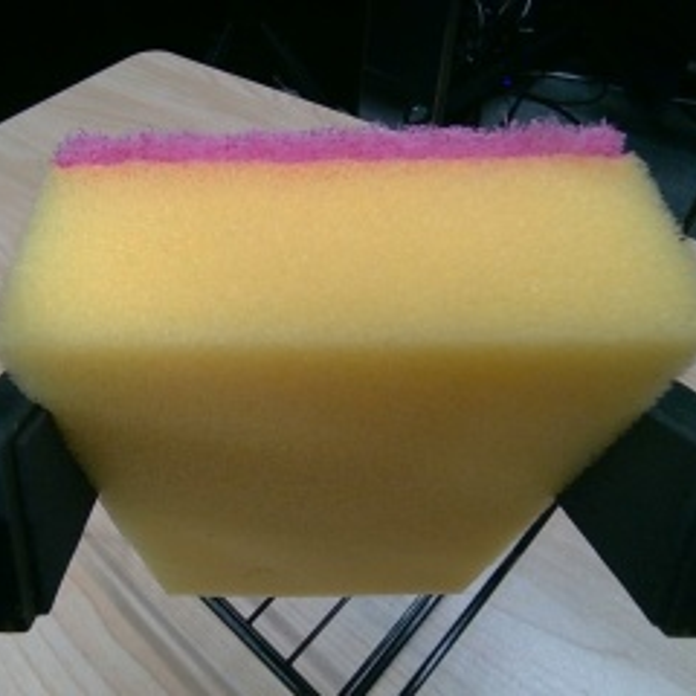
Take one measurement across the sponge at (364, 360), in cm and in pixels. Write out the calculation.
Real size ≈ 6.1 cm
Edge pixels: (7, 367), (694, 355)
Apparent size = √((694 - 7)² + (367 - 355)²) = 687 px
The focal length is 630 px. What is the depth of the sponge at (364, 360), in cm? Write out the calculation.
Distance = focal length × real size / apparent size = 630 × 6.1 / 687 = 5.6 cm
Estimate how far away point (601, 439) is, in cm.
6.9
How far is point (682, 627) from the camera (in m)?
0.07
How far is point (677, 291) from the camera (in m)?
0.05
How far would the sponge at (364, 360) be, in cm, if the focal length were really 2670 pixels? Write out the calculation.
Distance = focal length × real size / apparent size = 2670 × 6.1 / 687 = 23.7 cm
